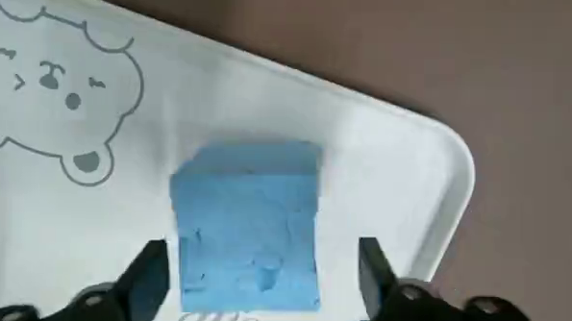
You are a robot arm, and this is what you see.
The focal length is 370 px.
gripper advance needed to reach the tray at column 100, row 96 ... 51 millimetres.
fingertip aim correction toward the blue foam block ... Left by 8 millimetres / up by 26 millimetres.
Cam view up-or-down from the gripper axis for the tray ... Up.
